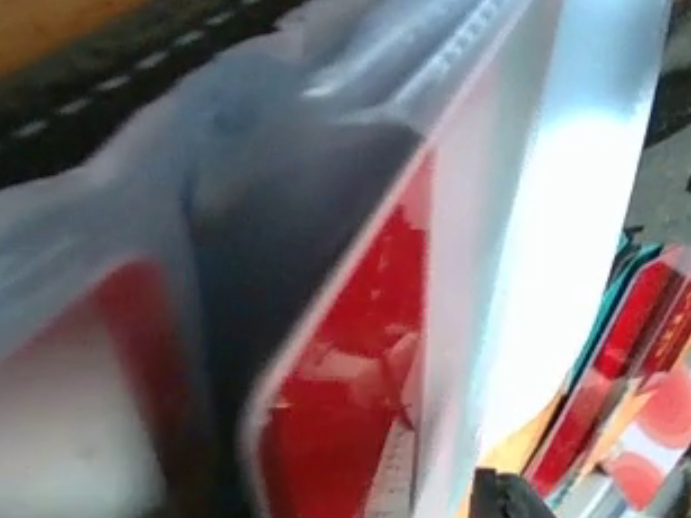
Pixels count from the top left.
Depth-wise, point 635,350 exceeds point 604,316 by 0.048 metres.
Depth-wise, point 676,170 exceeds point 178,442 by 0.062 metres.
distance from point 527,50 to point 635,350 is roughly 0.186 metres
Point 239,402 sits 0.068 metres from the camera.
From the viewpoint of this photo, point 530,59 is 0.079 metres away.
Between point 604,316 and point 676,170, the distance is 0.076 metres.
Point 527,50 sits 0.077 metres from the camera.
